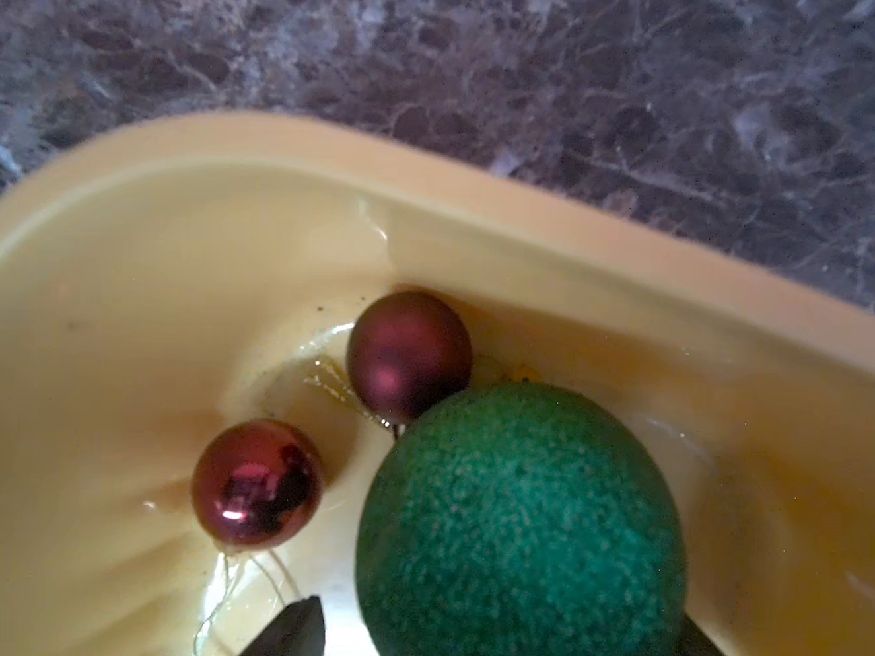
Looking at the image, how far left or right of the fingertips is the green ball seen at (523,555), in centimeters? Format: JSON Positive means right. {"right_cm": 0.7}
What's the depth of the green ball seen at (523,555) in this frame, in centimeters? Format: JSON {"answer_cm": 6.7}
